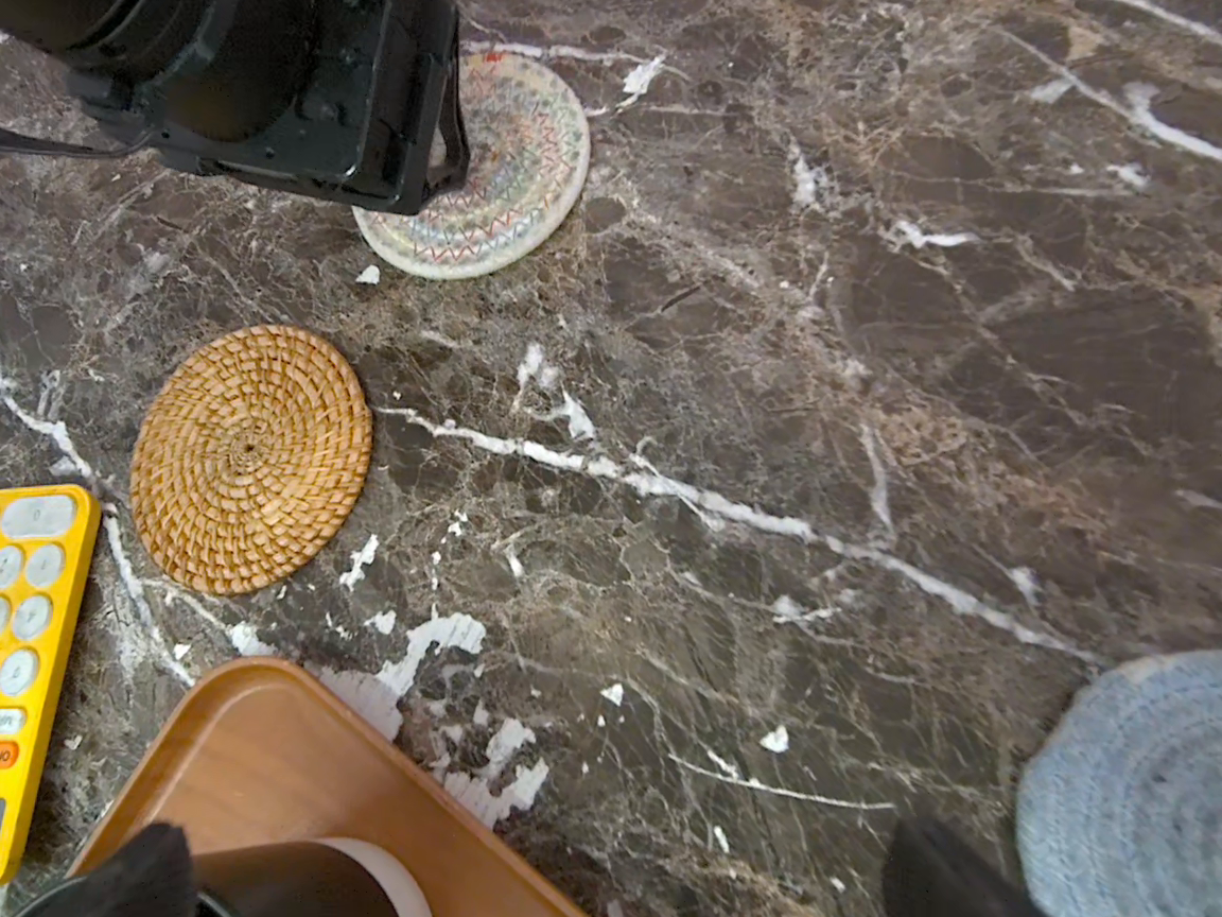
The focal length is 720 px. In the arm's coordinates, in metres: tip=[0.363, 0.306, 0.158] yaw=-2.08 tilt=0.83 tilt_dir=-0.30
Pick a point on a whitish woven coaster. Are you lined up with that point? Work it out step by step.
Whitish woven coaster: pixel (481, 224)
Where the gripper would land if it went straight down: (628, 777)
Error right in the picture ≈ -0.050 m
Error up in the picture ≈ 0.196 m
Picture right, in the arm's axes = (cos(yaw), sin(yaw)) = (cos(-2.08), sin(-2.08)) = (-0.487, -0.873)
Picture up, in the arm's axes = (-sin(yaw), cos(yaw)) = (0.873, -0.487)
Move = error right × picture right + error up × picture up = -0.050 × (-0.487, -0.873) + 0.196 × (0.873, -0.487) = (0.195, -0.052) m
Target = tip + move = (0.363, 0.306) + (0.195, -0.052) = (0.558, 0.254) m
Distance to move = √(0.195² + (-0.052)²) = 0.202 m
Lined up (within 0.02 m)? 0.202 ≥ 0.02, so no
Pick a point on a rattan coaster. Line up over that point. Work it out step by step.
Rattan coaster: pixel (255, 440)
Where the gripper would land if it went straight down: (628, 777)
Error right in the picture ≈ -0.145 m
Error up in the picture ≈ 0.117 m
Picture right, in the arm's axes = (cos(yaw), sin(yaw)) = (cos(-2.08), sin(-2.08)) = (-0.487, -0.873)
Picture up, in the arm's axes = (-sin(yaw), cos(yaw)) = (0.873, -0.487)
Move = error right × picture right + error up × picture up = -0.145 × (-0.487, -0.873) + 0.117 × (0.873, -0.487) = (0.173, 0.070) m
Target = tip + move = (0.363, 0.306) + (0.173, 0.070) = (0.536, 0.376) m
Distance to move = √(0.173² + 0.070²) = 0.187 m
Already lined up (within 0.02 m)? 0.187 ≥ 0.02, so no
